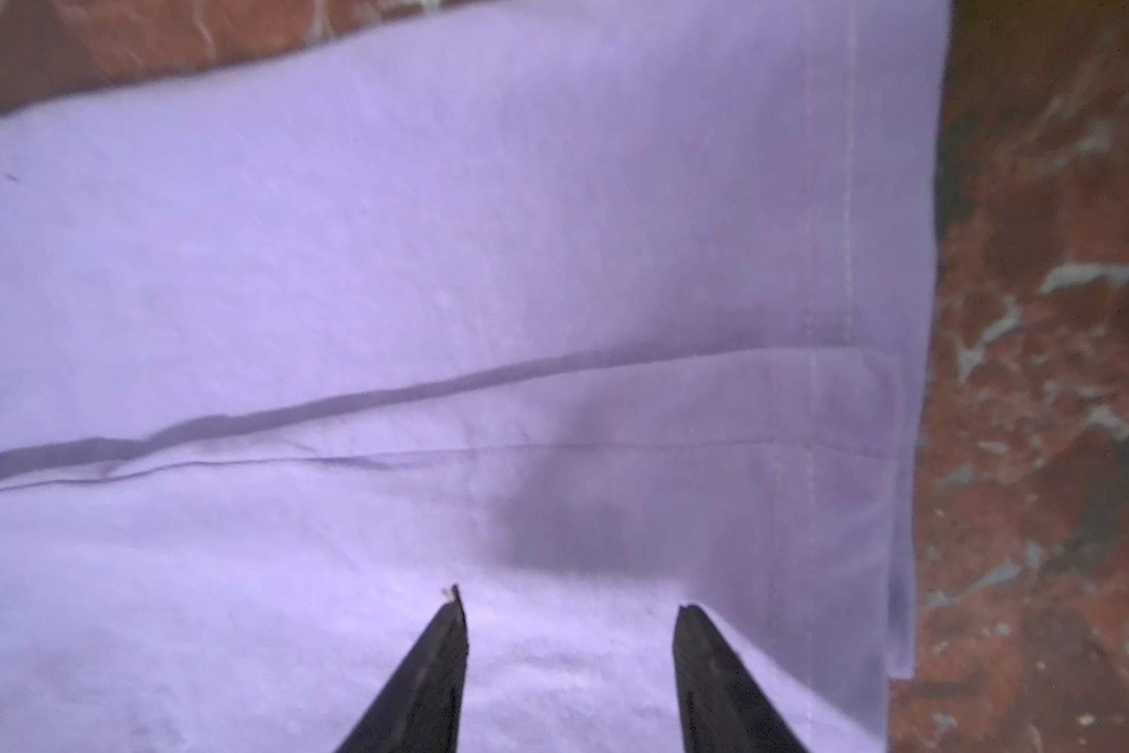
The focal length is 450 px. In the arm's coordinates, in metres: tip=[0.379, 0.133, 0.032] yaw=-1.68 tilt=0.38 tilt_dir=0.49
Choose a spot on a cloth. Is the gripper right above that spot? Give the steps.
Cloth: at (468, 298)
Where the gripper would land: (574, 578)
Error right in the image ~ -0.025 m
Error up in the image ~ 0.063 m
Image right, in the arm's axes = (cos(yaw), sin(yaw)) = (cos(-1.68), sin(-1.68)) = (-0.109, -0.994)
Image up, in the arm's axes = (-sin(yaw), cos(yaw)) = (0.994, -0.109)
Move = error right * image right + error up * image up = -0.025 * (-0.109, -0.994) + 0.063 * (0.994, -0.109) = (0.065, 0.018) m
New position = tip + move = (0.379, 0.133) + (0.065, 0.018) = (0.444, 0.151) m
Distance to move = sqrt(0.065**2 + 0.018**2) = 0.067 m
Lined up (within 0.02 m)? 0.067 >= 0.02, so no
